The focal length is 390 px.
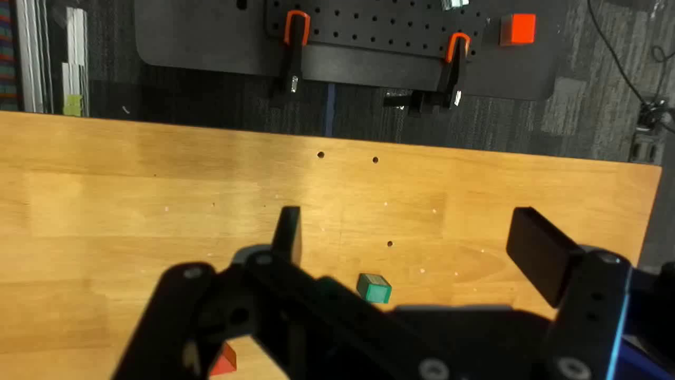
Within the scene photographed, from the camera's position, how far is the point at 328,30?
495mm

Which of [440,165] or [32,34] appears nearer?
[440,165]

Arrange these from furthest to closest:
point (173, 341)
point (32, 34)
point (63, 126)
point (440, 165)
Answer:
point (32, 34) → point (440, 165) → point (63, 126) → point (173, 341)

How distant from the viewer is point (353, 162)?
21.79 inches

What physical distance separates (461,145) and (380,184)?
3.284ft

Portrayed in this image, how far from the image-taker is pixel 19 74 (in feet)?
3.026

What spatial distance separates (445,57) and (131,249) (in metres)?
0.496

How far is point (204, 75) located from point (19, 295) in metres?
0.842

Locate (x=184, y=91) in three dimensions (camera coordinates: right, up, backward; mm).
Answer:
(-458, 300, -1158)

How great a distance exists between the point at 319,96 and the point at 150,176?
86.2 centimetres

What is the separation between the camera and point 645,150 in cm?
173.9

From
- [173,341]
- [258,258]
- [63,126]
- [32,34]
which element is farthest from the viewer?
[32,34]

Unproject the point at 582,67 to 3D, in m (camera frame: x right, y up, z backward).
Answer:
(0.992, 0.500, -1.568)

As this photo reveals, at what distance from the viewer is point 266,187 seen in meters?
0.527

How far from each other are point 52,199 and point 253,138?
0.248 meters

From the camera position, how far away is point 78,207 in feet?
1.552

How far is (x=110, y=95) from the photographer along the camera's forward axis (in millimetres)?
1103

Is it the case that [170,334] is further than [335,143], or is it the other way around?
[335,143]

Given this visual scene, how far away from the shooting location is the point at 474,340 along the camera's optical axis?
8.6cm

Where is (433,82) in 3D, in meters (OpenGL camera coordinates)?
(0.136, 0.156, -0.551)

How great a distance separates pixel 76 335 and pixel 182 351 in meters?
0.541

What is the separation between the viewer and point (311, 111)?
1.280 m

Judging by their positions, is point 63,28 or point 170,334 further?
point 63,28
